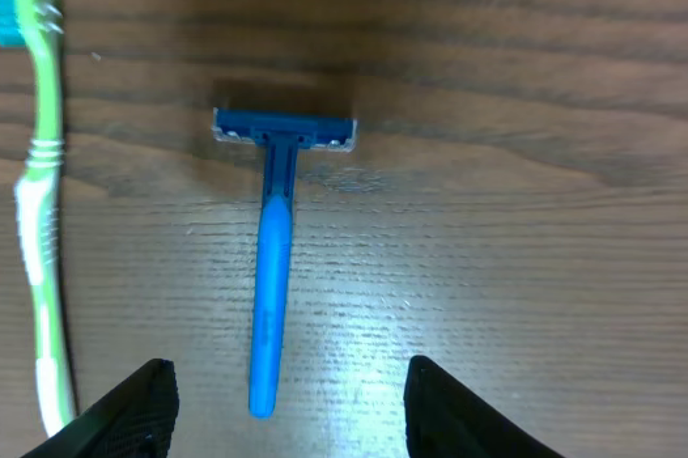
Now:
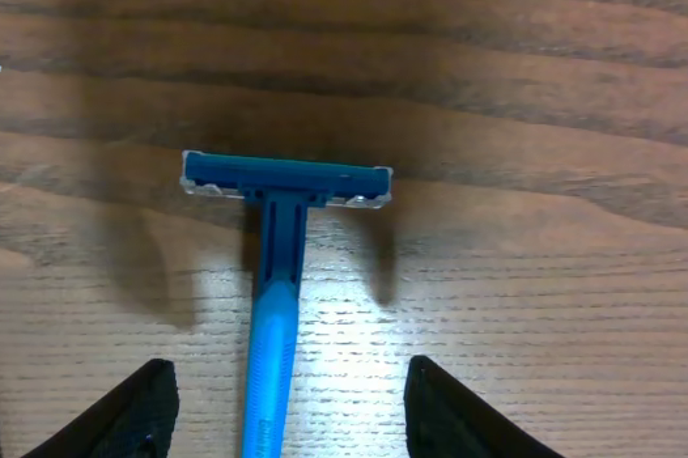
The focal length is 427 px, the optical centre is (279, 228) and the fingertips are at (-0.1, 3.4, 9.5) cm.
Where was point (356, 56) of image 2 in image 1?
[331, 46]
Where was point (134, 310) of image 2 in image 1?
[175, 232]
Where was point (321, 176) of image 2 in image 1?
[306, 122]
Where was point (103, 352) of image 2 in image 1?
[152, 266]
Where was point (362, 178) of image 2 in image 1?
[335, 125]
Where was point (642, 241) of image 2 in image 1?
[554, 182]
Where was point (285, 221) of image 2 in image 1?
[281, 156]
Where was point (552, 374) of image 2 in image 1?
[495, 295]
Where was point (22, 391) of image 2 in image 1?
[91, 298]
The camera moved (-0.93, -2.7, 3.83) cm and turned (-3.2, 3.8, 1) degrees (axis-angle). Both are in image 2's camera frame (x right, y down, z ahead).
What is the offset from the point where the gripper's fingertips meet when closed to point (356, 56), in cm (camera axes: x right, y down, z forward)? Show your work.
Match in image 1: (331, 46)
Lens distortion: small
Without the rotation = (331, 46) rotated by (3.2, -3.8, -1) degrees = (300, 18)
Shift in x = 300 − 356 = -56 px
Pixels from centre = 300 − 279 = 21 px
Depth = (focal length × move right − pixels from centre × move ahead) ÷ shift = (427 × (-0.93) − 21 × 3.83) ÷ (-56) = (-397.11 − 80.43) ÷ (-56) = -477.54 ÷ (-56) = 8.5 cm
Right of the camera = (x − centre x) × depth ÷ focal length = (356 − 279) × 8.5 ÷ 427 = 1.5 cm
Down from the camera = (y − centre y) × depth ÷ focal length = (56 − 228) × 8.5 ÷ 427 = -3.4 cm
From the fingertips = (right, down, depth) − fingertips = (1.5, -3.4, 8.5) − (-0.1, 3.4, 9.5) = (1.6, -6.8, -1.0) cm
Between the fingers? no
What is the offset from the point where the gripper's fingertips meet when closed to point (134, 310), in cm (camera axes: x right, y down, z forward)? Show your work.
Match in image 1: (175, 232)
Lens distortion: small
Without the rotation = (175, 232) rotated by (3.2, -3.8, -1) degrees = (144, 210)
Shift in y = 210 − 310 = -100 px
Pixels from centre = 210 − 228 = -18 px
Depth = (focal length × move down − pixels from centre × move ahead) ÷ shift = (427 × (-2.7) − (-18) × 3.83) ÷ (-100) = (-1152.9 − (-68.94)) ÷ (-100) = -1083.96 ÷ (-100) = 10.8 cm
Right of the camera = (x − centre x) × depth ÷ focal length = (134 − 279) × 10.8 ÷ 427 = -3.7 cm
Down from the camera = (y − centre y) × depth ÷ focal length = (310 − 228) × 10.8 ÷ 427 = 2.1 cm
From the fingertips = (right, down, depth) − fingertips = (-3.7, 2.1, 10.8) − (-0.1, 3.4, 9.5) = (-3.6, -1.3, 1.3) cm
Between the fingers? no
